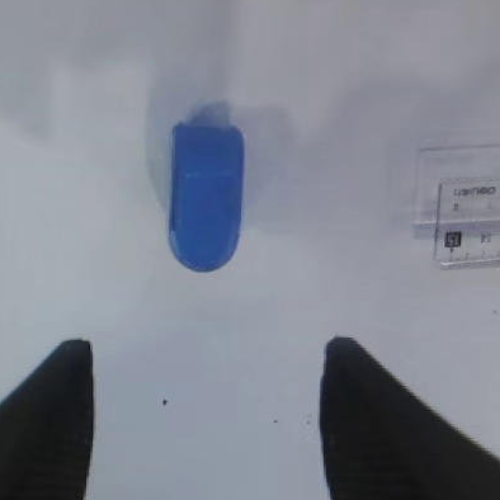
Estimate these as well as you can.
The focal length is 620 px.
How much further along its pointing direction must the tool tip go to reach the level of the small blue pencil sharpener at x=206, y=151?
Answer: 5.8 cm.
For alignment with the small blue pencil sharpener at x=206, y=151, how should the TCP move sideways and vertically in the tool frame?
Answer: Left: 0.0 cm, up: 3.1 cm.
